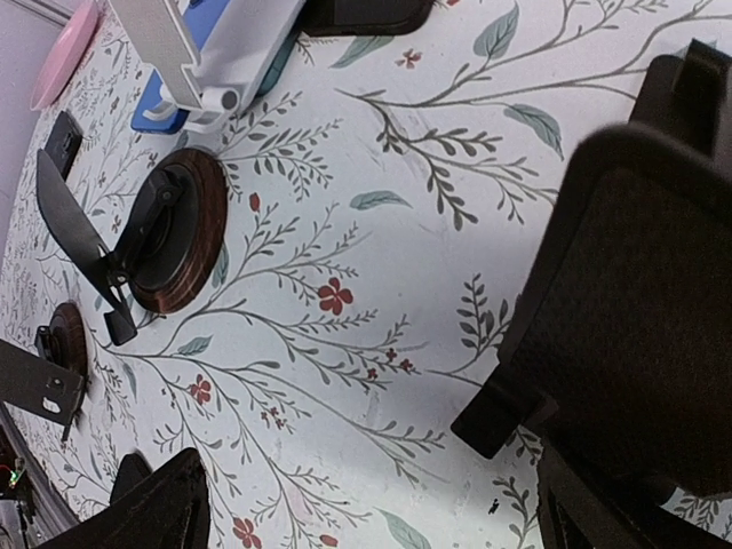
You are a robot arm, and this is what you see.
Camera distance of point column 515, row 222 (cm)? Roughly is fine. Tell me briefly.
Close to 12 cm.
Camera distance of point column 374, row 247 (cm)? Roughly is fine. Tell me briefly.
Close to 14 cm.
Camera distance of point column 188, row 434 (cm)? Roughly is fine. Tell me briefly.
Close to 17 cm.
